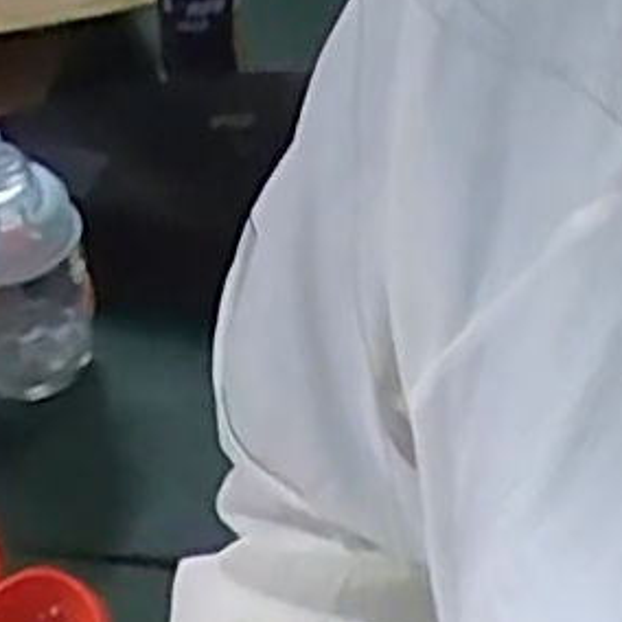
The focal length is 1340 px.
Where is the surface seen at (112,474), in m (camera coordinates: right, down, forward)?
(-0.114, 0.094, 0.765)

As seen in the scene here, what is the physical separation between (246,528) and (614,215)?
0.210 metres

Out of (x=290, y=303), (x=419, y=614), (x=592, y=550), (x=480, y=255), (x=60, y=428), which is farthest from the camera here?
(x=60, y=428)

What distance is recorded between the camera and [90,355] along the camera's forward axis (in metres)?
0.799

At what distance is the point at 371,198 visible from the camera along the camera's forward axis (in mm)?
315

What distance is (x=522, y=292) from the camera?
286 mm

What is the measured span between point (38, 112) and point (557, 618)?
2.332 feet

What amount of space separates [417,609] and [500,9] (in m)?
0.198

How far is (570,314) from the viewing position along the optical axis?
0.266 m

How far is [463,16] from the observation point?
0.280 metres

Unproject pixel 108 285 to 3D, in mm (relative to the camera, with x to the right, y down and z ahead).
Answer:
(-122, -15, 812)

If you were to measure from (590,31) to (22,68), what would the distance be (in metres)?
0.717

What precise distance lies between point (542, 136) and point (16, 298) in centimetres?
55.2

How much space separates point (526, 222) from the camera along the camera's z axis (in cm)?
28.3

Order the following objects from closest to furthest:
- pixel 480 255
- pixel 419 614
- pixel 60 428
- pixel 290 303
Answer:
pixel 480 255
pixel 290 303
pixel 419 614
pixel 60 428

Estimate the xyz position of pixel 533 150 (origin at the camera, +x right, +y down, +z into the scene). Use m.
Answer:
(0.044, -0.032, 0.273)

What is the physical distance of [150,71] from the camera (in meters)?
0.903

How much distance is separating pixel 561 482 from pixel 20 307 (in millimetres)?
564

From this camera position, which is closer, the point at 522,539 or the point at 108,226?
the point at 522,539

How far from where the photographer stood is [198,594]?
1.368ft

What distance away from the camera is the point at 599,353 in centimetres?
26.1

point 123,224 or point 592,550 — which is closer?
point 592,550

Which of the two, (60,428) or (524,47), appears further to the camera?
(60,428)
